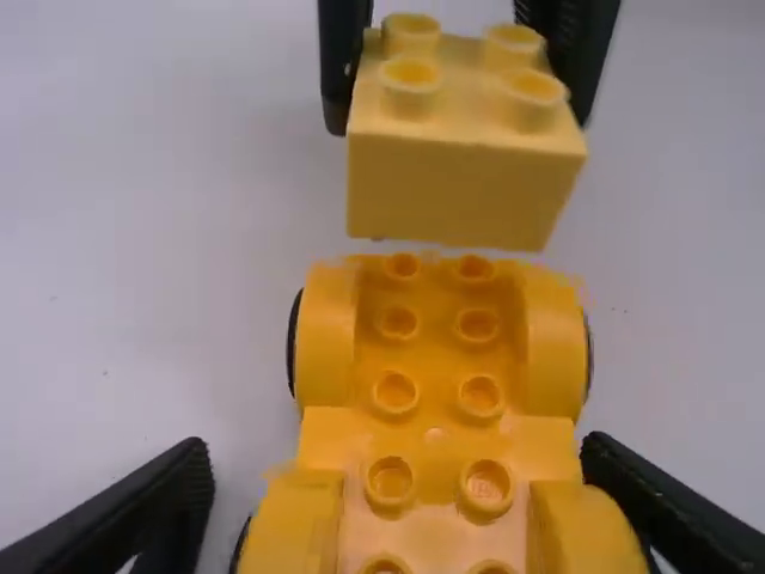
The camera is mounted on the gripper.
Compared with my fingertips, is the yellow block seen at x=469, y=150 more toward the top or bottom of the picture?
top
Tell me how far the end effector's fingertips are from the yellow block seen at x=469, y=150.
6.4 cm
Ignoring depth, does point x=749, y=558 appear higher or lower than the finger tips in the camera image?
lower
